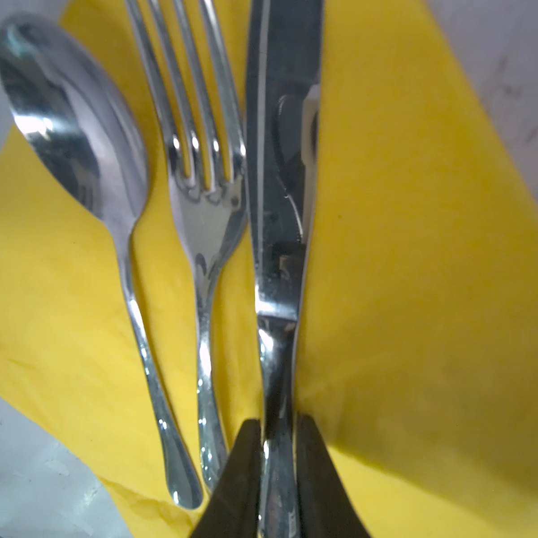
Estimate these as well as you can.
If the spoon near [68, 107] were moved to the right, would it end up farther from the gripper? Answer yes or no. -> no
Is the end effector positioned to the right of the fork near [206, 193]? Answer yes or no. -> yes
Does steering the gripper right carry it away from the yellow paper napkin near [466, 387]? Answer yes or no. -> no
is the fork near [206, 193] down or up from the yellow paper napkin near [466, 387] in the frame -> up
In the wrist camera image, does the yellow paper napkin near [466, 387] need to be moved right or left to be at the knife near [284, 47]? -> left
in the picture, is the knife near [284, 47] down or up relative to the fork near [206, 193]? -> up
Given the spoon near [68, 107], is the yellow paper napkin near [466, 387] down or up from it in the picture? -> down
